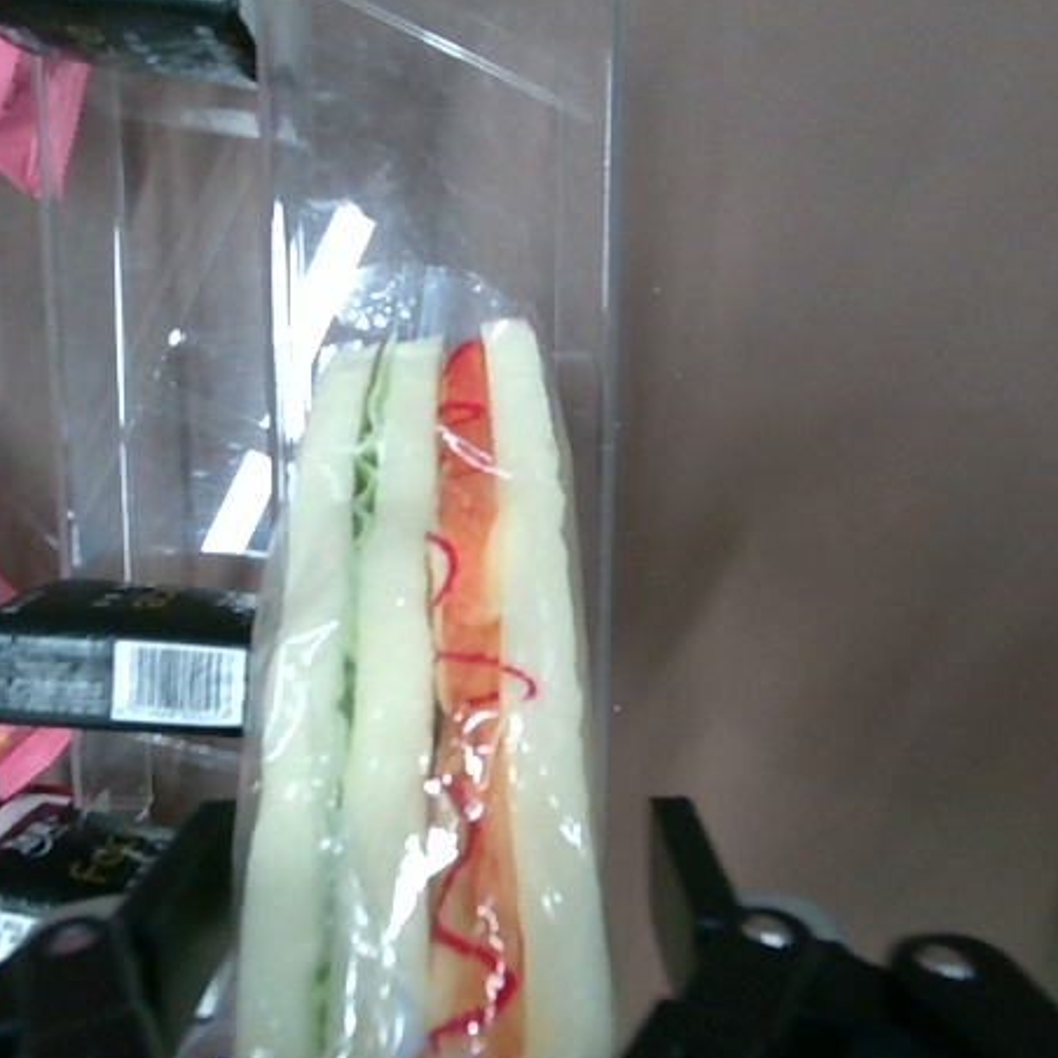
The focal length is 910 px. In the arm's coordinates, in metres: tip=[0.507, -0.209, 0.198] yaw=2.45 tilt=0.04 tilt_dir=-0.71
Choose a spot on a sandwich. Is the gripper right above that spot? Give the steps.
Sandwich: at (422, 935)
Going straight down, the gripper lands at: (452, 823)
Offset right in the image ≈ -0.001 m
Offset up in the image ≈ 0.001 m
Image right, in the arm's axes = (cos(yaw), sin(yaw)) = (cos(2.45), sin(2.45)) = (-0.770, 0.638)
Image up, in the arm's axes = (-sin(yaw), cos(yaw)) = (-0.638, -0.770)
Move = offset right × image right + offset up × image up = -0.001 × (-0.770, 0.638) + 0.001 × (-0.638, -0.770) = (0.000, -0.001) m
Goal = tip + move = (0.507, -0.209) + (0.000, -0.001) = (0.507, -0.210) m
Distance to move = √(0.000² + (-0.001)²) = 0.001 m
Lined up (within 0.02 m)? 0.001 < 0.02, so yes
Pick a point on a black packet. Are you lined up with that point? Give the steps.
Black packet: at (94, 654)
Going straight down, the gripper lands at: (452, 823)
Offset right in the image ≈ -0.093 m
Offset up in the image ≈ 0.012 m
Image right, in the arm's axes = (cos(yaw), sin(yaw)) = (cos(2.45), sin(2.45)) = (-0.770, 0.638)
Image up, in the arm's axes = (-sin(yaw), cos(yaw)) = (-0.638, -0.770)
Move = offset right × image right + offset up × image up = -0.093 × (-0.770, 0.638) + 0.012 × (-0.638, -0.770) = (0.064, -0.069) m
Goal = tip + move = (0.507, -0.209) + (0.064, -0.069) = (0.571, -0.278) m
Distance to move = √(0.064² + (-0.069)²) = 0.094 m
Lined up (within 0.02 m)? 0.094 ≥ 0.02, so no
